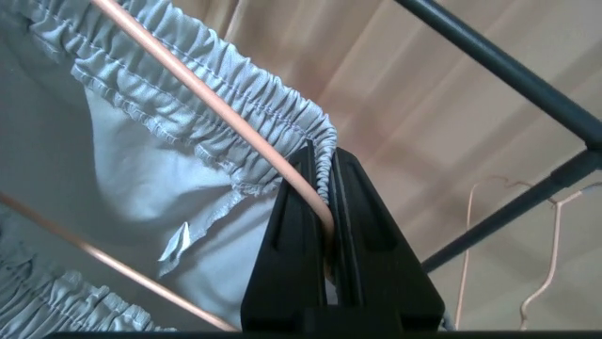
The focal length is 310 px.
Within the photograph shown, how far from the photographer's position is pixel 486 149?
0.642 m

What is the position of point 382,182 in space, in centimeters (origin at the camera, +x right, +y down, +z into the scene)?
(20.7, 3.1, 76.3)

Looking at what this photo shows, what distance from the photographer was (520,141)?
61.4 centimetres

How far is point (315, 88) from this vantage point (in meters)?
0.712

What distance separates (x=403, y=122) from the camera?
67.8cm

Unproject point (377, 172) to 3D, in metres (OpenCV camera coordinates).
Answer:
(0.193, 0.007, 0.756)

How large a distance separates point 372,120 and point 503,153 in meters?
0.282

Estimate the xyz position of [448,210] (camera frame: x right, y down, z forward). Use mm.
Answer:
(359, 98, 732)

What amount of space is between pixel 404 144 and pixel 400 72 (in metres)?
0.161

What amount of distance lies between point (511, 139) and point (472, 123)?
0.082m

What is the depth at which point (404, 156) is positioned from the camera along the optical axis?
714 millimetres

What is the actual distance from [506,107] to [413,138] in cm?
18.5

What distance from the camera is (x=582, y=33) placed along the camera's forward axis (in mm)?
511

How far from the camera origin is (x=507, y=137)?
618 millimetres

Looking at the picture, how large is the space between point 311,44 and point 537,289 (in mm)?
788

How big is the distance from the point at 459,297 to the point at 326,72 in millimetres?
680

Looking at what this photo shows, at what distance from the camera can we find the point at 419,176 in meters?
0.724

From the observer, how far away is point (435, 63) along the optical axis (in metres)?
0.602
